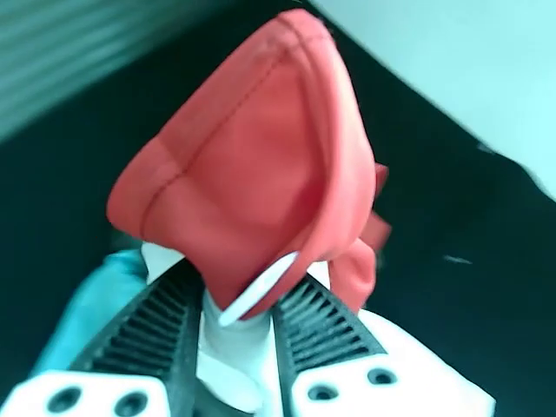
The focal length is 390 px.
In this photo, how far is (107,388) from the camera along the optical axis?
0.072 m

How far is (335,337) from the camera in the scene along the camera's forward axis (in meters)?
0.090

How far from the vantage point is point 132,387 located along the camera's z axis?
0.073 metres

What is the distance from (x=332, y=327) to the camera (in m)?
0.093

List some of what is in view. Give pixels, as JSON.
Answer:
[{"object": "small white label", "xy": [261, 287]}, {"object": "teal cloth", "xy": [96, 295]}]

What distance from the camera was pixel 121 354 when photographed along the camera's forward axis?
8.6cm

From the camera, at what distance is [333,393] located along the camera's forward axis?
7.6 cm

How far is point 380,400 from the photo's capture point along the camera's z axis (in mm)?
72

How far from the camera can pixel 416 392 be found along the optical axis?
0.240 ft
